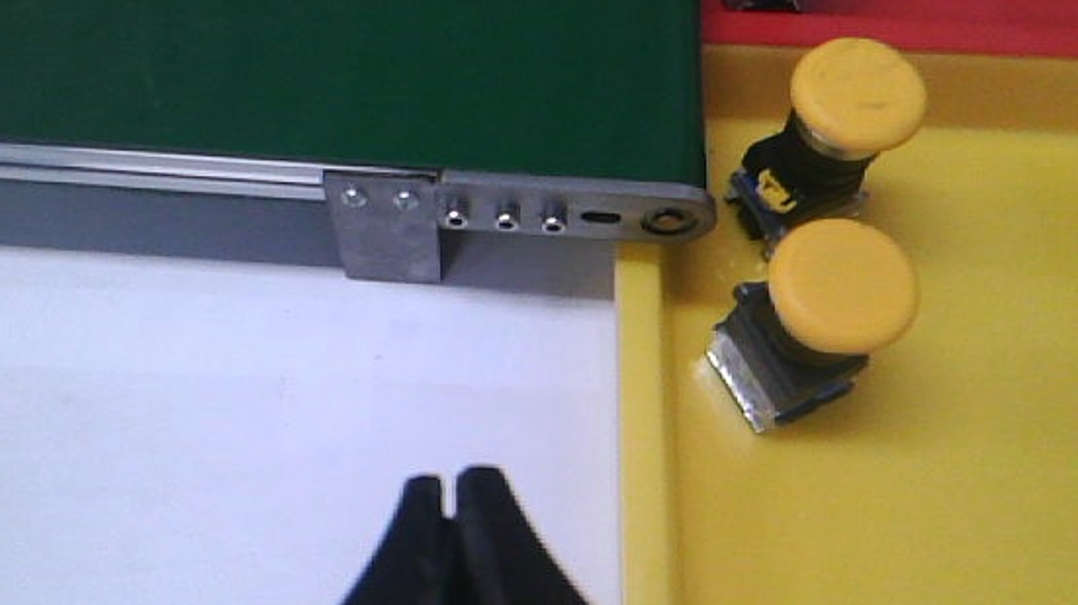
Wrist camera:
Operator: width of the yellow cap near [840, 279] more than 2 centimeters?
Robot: Yes
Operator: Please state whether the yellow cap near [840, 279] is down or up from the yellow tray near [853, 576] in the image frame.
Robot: up
